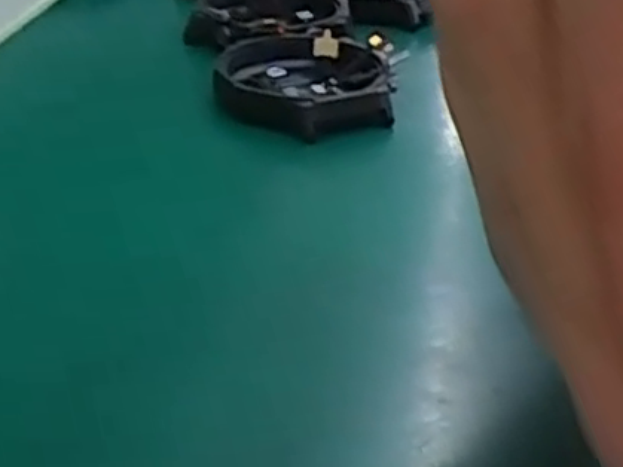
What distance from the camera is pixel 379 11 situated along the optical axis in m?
0.331

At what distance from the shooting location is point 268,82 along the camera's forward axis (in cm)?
28.4

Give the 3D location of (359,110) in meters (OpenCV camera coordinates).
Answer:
(0.013, -0.033, 0.255)

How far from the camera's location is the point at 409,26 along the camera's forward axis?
33.1 centimetres

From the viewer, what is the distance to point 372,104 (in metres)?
0.257

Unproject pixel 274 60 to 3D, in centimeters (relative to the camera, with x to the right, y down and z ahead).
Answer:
(-1.1, -5.3, 28.9)

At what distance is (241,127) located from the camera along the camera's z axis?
25.9 centimetres

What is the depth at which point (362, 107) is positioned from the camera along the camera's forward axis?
256mm

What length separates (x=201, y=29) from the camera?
304mm

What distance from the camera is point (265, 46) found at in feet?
0.945

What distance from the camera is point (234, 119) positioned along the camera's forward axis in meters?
0.260
